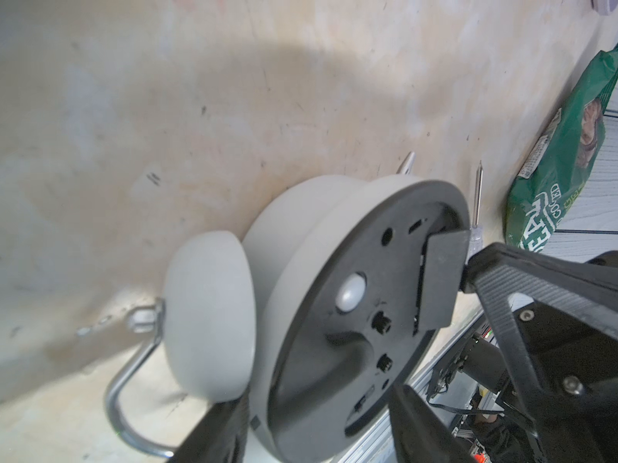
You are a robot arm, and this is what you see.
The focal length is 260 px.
Camera-to-surface at [393, 273] range in centimetres? 9.1
Camera-to-surface at [550, 49] range in centimetres? 24.3
Camera-to-surface at [482, 274] range in centimetres? 10.7
Camera-to-surface at [301, 324] range in centimetres? 6.8
Camera-to-surface at [314, 145] range in centimetres? 11.5
Camera-to-surface at [171, 31] range in centimetres? 7.3
How far is the surface at [179, 114] from where the picture was taken in centimetres? 8.0
